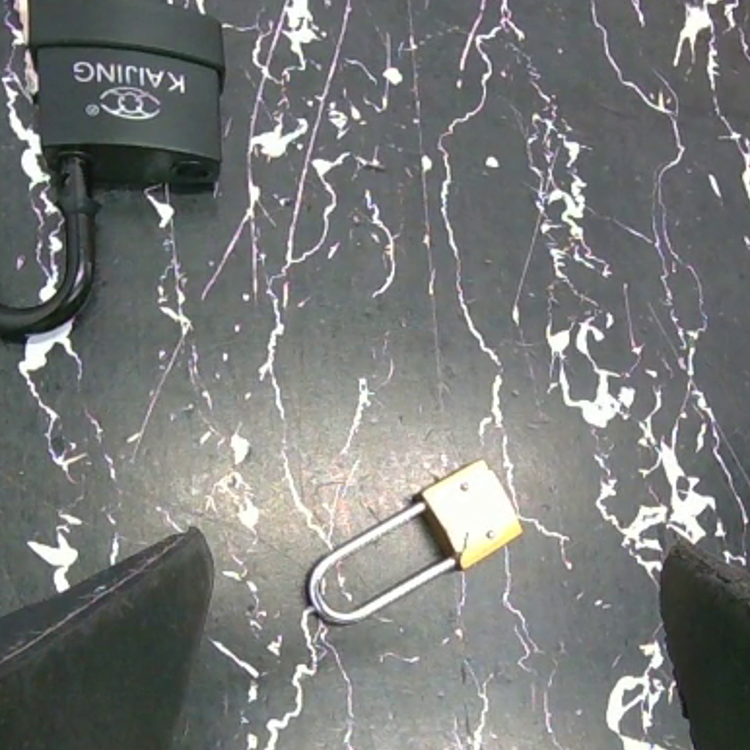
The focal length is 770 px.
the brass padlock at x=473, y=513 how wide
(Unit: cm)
It measures about 2.4 cm.

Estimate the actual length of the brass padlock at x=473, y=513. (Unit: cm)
7.4 cm.

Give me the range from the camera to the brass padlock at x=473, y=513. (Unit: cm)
I'd estimate 25.3 cm.

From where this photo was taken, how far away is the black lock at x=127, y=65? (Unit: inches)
I'd say 9.0 in.

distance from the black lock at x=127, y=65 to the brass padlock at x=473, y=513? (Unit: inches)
Straight line: 6.9 in.

